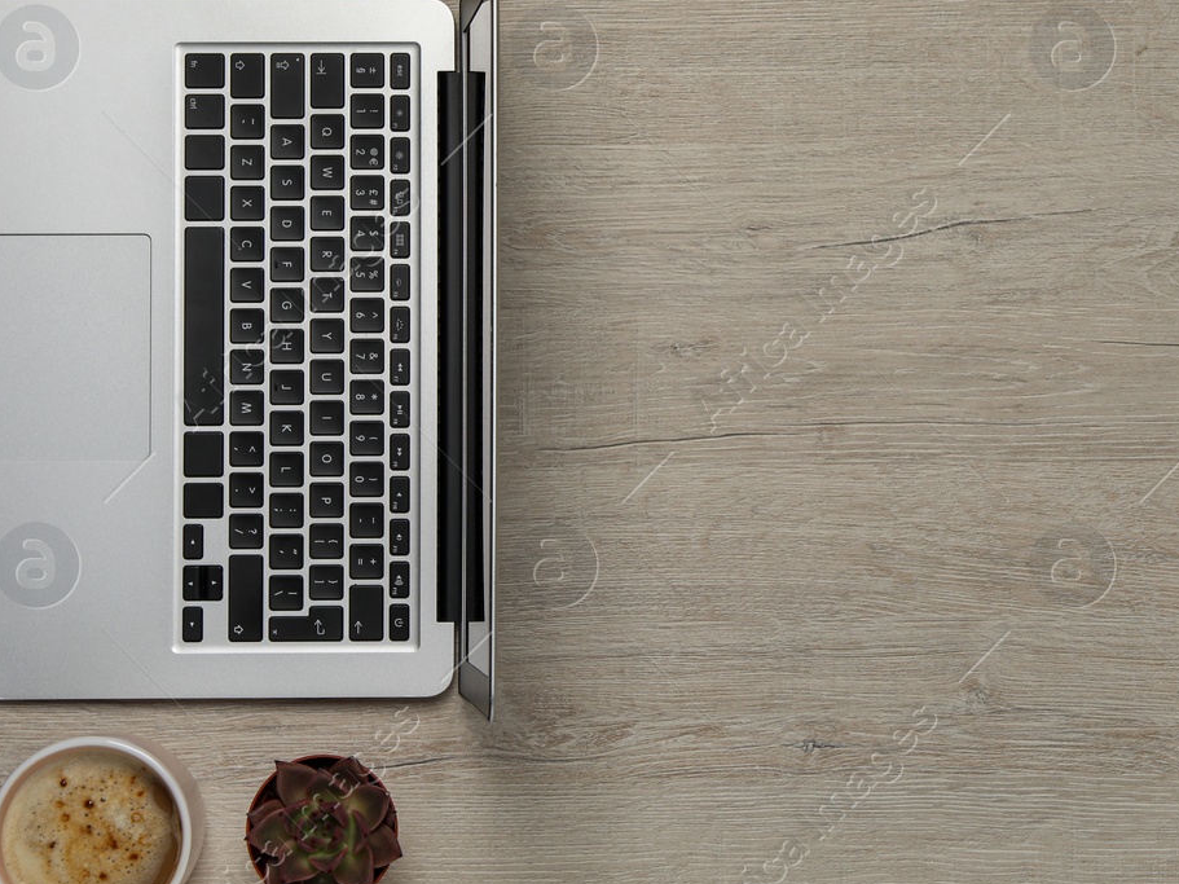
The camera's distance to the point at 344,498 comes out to 27.2 in.
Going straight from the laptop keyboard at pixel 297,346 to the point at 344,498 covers 2.9 in.
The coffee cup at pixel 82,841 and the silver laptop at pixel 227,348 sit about 8.8 in from each other.
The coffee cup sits 26.3 in from the camera.
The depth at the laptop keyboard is 27.3 in.
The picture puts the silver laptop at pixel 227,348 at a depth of 27.2 in.
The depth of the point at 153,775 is 26.5 in.
